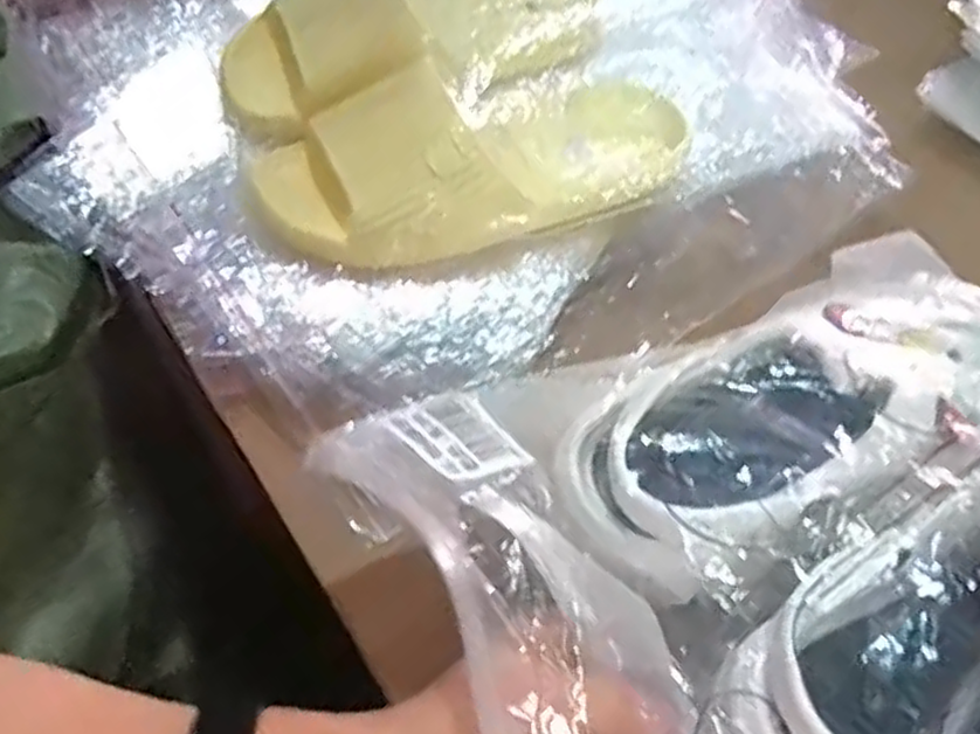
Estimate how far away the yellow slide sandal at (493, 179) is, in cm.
45.9
